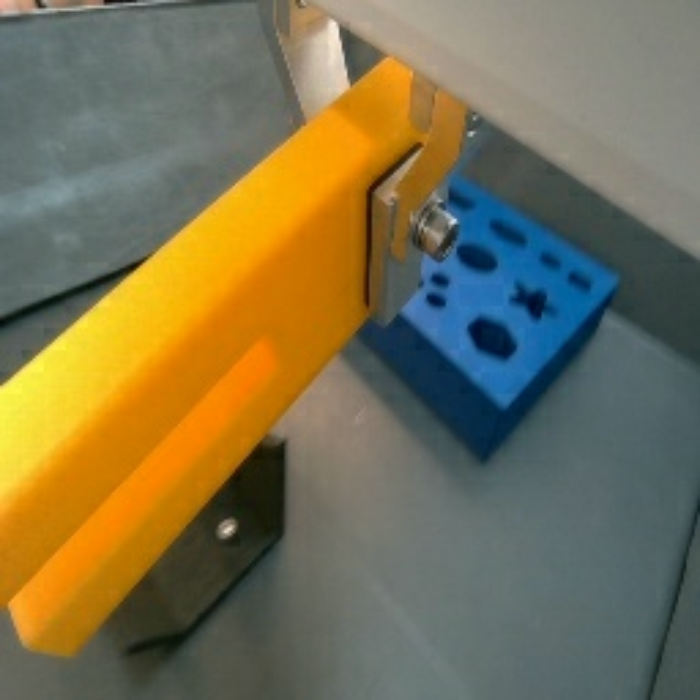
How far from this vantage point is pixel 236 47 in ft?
1.792

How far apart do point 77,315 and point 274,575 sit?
0.275 meters

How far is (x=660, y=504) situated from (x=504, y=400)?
151 mm

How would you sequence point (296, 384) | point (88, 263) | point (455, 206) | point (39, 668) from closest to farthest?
point (296, 384) < point (39, 668) < point (88, 263) < point (455, 206)

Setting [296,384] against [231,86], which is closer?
[296,384]

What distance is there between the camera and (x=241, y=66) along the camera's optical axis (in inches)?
21.51

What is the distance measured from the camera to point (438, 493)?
1.069 ft

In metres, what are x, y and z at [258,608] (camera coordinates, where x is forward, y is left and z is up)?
(0.263, 0.052, -0.120)

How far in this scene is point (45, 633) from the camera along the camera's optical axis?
10.9 cm

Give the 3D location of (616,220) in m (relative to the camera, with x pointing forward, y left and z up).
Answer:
(0.473, -0.308, 0.109)

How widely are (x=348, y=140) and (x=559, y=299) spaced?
0.346 m

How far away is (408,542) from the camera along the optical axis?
299 millimetres

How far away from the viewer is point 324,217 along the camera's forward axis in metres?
0.120

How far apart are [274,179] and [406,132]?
0.041m

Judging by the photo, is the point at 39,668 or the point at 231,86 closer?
the point at 39,668

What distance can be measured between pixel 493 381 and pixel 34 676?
322 millimetres

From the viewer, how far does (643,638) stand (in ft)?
0.904

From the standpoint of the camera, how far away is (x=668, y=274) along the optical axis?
0.450 m

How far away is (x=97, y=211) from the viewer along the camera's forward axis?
427mm

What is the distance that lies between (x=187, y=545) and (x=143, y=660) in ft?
0.172

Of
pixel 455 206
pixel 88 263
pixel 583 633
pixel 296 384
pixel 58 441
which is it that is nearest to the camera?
pixel 58 441

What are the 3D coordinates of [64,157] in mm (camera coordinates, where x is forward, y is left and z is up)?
(417, 274, 143)
